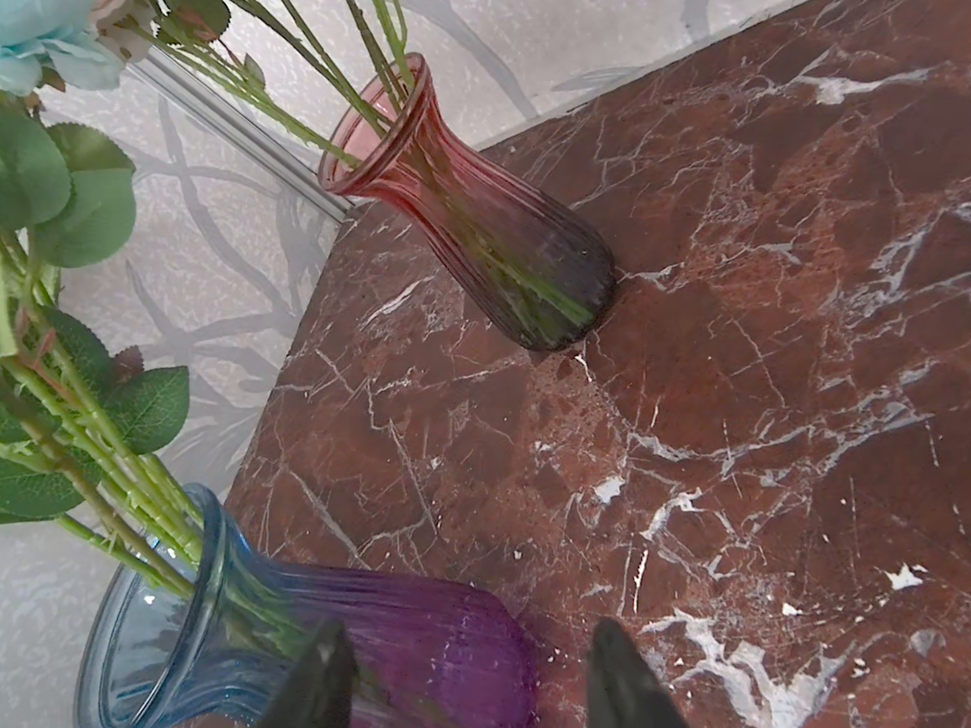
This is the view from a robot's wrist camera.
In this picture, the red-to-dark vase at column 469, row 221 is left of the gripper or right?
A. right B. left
A

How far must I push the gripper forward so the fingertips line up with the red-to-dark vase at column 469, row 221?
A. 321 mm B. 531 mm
A

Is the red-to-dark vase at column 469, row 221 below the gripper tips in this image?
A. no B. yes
A

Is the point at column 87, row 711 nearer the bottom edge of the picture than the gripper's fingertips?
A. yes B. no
A

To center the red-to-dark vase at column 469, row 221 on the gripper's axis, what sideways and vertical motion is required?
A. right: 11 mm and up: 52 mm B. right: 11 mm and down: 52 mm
B

